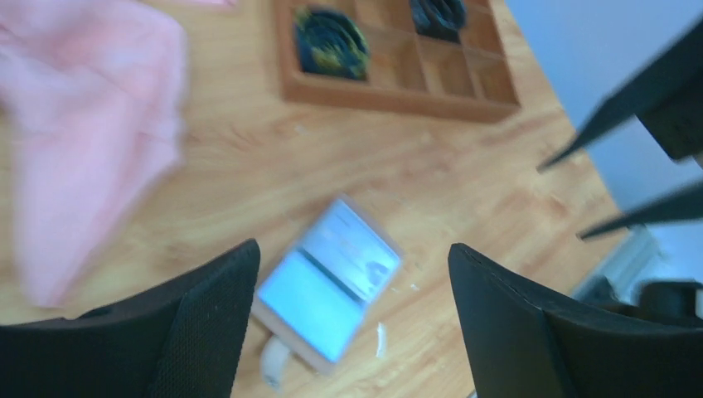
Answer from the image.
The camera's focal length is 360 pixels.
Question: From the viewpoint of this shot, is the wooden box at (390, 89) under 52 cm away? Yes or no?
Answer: yes

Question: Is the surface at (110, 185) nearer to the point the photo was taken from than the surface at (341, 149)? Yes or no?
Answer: yes

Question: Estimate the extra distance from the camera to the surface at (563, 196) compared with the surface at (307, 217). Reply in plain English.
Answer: Around 21.4 cm deeper.

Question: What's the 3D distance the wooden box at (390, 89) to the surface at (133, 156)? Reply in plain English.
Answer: Roughly 26.6 cm in a straight line.

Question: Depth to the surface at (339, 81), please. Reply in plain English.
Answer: Maybe 37.8 cm.

